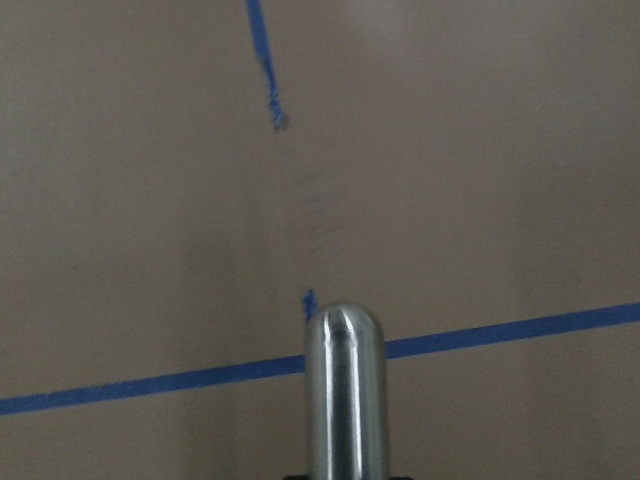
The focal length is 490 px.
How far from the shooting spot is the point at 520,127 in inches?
11.55

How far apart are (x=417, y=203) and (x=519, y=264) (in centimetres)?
6.7

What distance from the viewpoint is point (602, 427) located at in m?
0.257

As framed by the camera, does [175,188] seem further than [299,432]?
Yes

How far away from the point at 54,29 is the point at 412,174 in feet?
0.898

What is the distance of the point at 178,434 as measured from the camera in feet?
0.930

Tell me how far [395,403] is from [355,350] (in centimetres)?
14.2

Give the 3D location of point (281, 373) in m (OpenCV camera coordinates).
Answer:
(-0.022, 0.077, 0.283)

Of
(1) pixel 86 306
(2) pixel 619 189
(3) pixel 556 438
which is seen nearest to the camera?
(3) pixel 556 438

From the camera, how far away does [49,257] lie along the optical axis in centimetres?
31.5

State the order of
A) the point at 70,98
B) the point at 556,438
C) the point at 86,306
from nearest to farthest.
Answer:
the point at 556,438
the point at 86,306
the point at 70,98

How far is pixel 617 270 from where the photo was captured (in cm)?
27.2

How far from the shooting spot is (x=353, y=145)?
0.997 feet

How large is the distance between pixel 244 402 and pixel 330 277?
0.087m

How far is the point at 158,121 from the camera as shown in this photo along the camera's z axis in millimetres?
324

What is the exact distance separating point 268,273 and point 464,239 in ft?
0.384

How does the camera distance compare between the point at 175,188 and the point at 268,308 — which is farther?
the point at 175,188

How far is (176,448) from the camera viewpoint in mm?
282

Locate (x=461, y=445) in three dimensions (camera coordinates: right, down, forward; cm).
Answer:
(7.6, 11.0, 26.3)

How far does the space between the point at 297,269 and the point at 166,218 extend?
9.1cm

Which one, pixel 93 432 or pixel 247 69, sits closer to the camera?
pixel 93 432

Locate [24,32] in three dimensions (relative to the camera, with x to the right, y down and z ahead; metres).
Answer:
(-0.212, -0.150, 0.351)

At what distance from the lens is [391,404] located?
272mm
